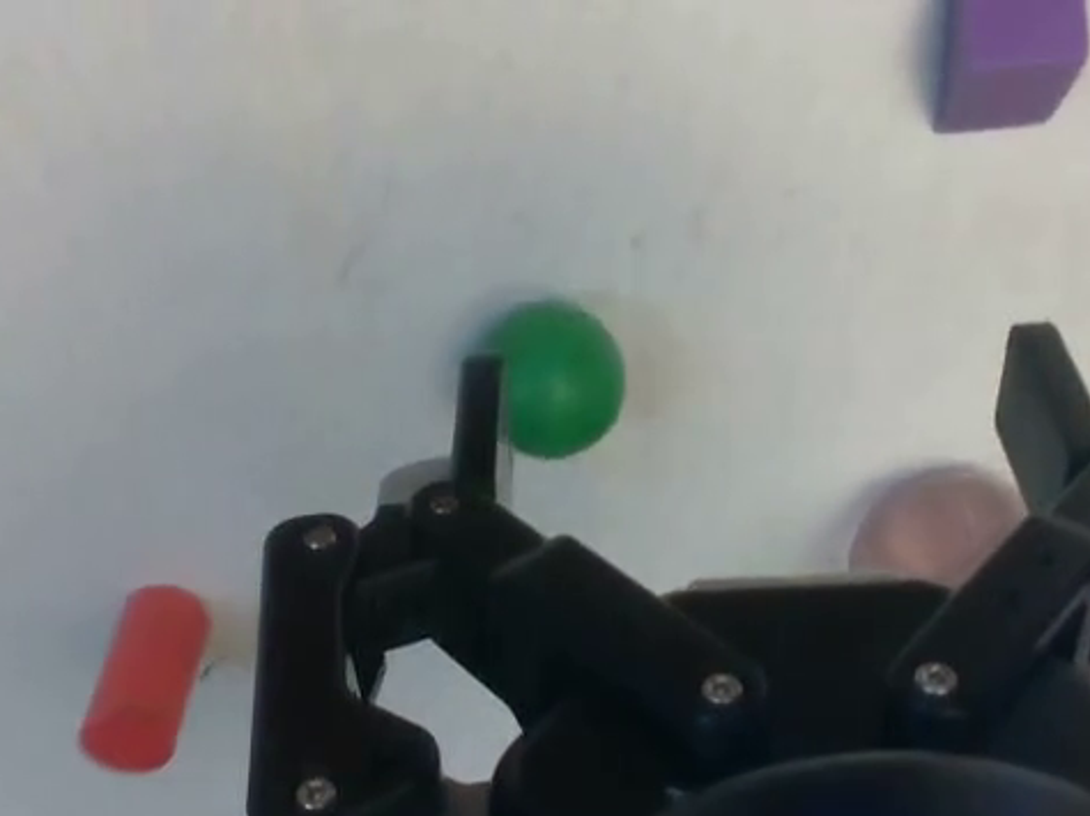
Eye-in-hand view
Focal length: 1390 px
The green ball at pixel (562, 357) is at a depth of 38 cm.
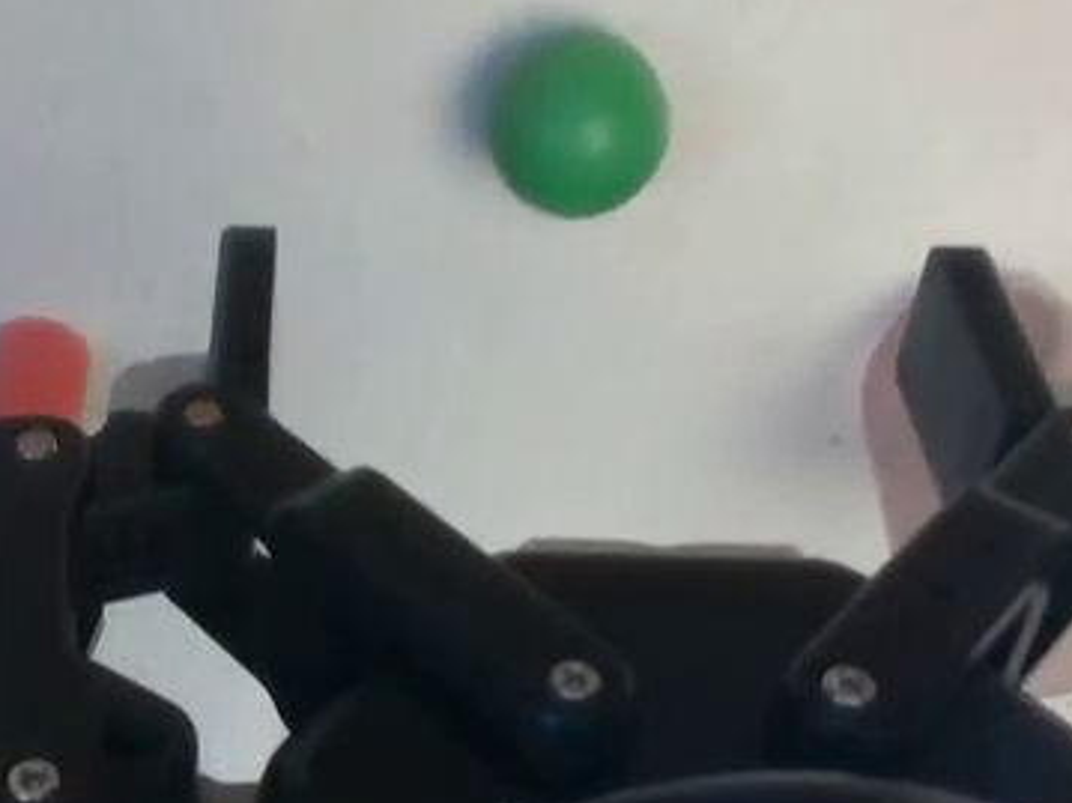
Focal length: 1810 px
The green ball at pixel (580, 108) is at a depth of 42 cm.
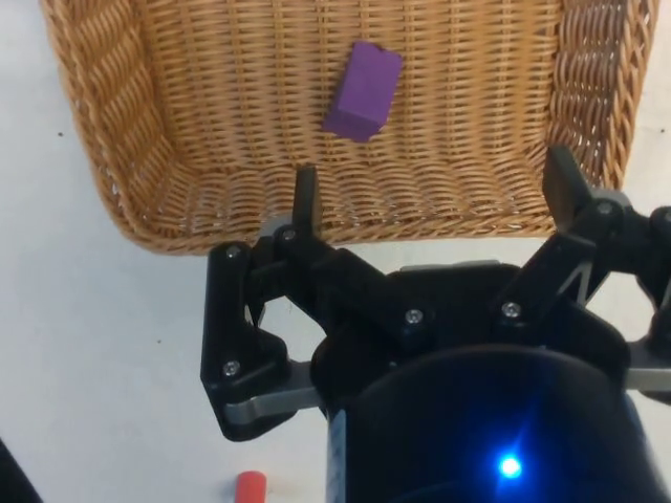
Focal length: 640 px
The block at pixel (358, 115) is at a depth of 36 cm.
